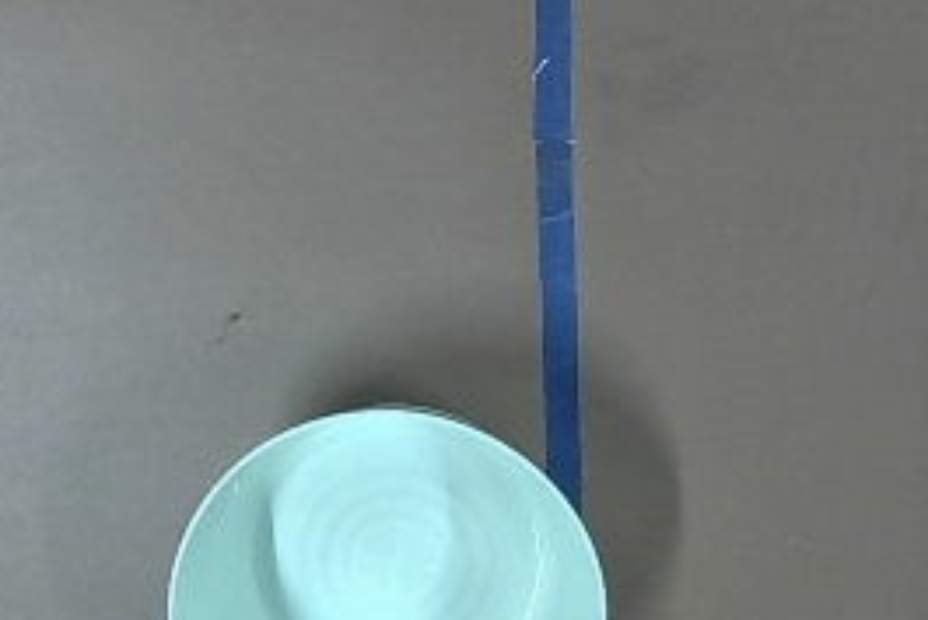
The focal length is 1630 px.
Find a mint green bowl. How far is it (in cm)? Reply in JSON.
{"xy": [386, 579], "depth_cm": 48.2}
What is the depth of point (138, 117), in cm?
45.3
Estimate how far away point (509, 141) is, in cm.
45.2
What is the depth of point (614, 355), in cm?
46.6
